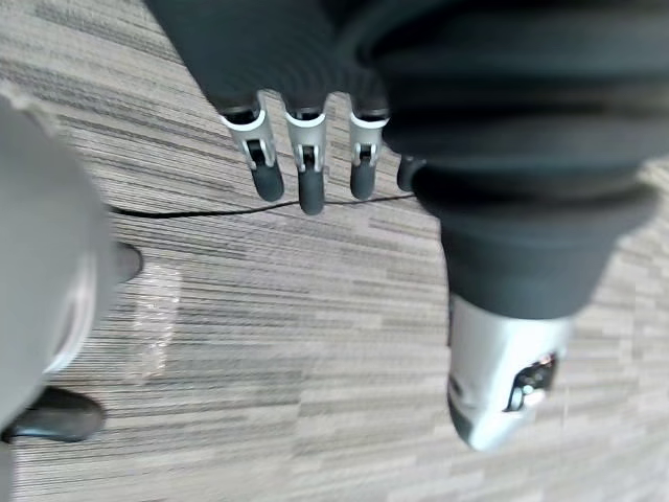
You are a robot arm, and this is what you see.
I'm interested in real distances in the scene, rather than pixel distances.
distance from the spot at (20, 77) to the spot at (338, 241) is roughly five hundred sixty-four millimetres
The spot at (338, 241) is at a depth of six hundred ninety-eight millimetres.
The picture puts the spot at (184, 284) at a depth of five hundred fifty-three millimetres.
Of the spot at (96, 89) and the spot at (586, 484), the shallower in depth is the spot at (96, 89).
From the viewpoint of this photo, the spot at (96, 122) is four hundred ninety-four millimetres away.
